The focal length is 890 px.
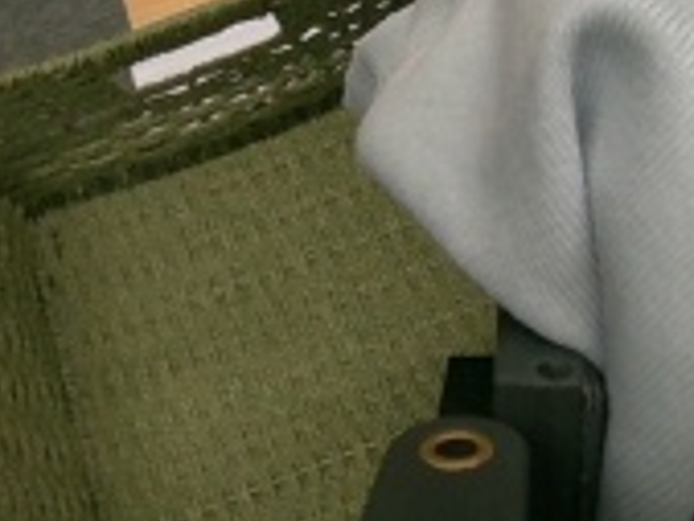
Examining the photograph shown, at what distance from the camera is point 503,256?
89mm

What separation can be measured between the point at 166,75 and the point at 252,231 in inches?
3.43

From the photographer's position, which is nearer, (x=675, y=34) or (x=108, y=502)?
(x=675, y=34)

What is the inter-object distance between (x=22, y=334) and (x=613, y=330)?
0.421 metres

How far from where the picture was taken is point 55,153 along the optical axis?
1.534ft

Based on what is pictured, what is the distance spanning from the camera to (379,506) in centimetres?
6.7

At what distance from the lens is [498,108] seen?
89 millimetres

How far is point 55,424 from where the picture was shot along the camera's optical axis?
0.458 m

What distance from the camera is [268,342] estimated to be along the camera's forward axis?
1.517 feet

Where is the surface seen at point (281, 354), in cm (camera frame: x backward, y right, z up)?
(-45.9, -3.0, -4.7)

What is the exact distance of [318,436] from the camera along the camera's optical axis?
1.466 ft

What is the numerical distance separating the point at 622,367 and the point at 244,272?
400 millimetres

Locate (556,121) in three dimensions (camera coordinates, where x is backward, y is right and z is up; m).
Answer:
(-0.081, 0.020, 0.013)

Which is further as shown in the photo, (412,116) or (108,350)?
(108,350)

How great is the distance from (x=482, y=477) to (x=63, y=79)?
383 mm

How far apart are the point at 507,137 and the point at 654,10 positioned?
2.0cm

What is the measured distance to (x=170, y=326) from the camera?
0.476 m

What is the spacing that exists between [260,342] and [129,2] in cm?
22.9

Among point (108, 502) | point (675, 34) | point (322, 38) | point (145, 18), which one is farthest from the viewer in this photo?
point (145, 18)

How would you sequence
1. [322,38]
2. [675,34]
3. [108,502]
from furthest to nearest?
[108,502]
[322,38]
[675,34]

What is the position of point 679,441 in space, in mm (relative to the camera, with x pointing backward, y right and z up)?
(-77, 30, -16)

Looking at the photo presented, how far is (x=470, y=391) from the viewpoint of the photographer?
0.091 meters

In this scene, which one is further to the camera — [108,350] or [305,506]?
[108,350]
